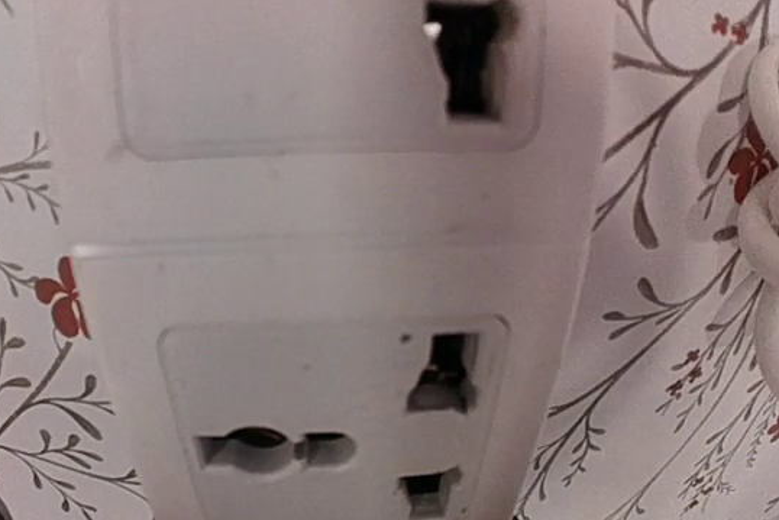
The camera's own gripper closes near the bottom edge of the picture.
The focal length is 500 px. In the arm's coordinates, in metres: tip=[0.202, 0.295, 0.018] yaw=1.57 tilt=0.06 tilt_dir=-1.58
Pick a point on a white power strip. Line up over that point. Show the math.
White power strip: at (343, 268)
Spot straight below the gripper: (338, 471)
Gap right in the image ≈ 0.003 m
Gap up in the image ≈ 0.066 m
Image right, in the arm's axes = (cos(yaw), sin(yaw)) = (cos(1.57), sin(1.57)) = (0.001, 1.000)
Image up, in the arm's axes = (-sin(yaw), cos(yaw)) = (-1.000, 0.001)
Move = gap right · image right + gap up · image up = 0.003 · (0.001, 1.000) + 0.066 · (-1.000, 0.001) = (-0.066, 0.003) m
Target = tip + move = (0.202, 0.295) + (-0.066, 0.003) = (0.136, 0.298) m
Distance to move = √((-0.066)² + 0.003²) = 0.066 m
Lined up before moving (within 0.02 m)? 0.066 ≥ 0.02, so no
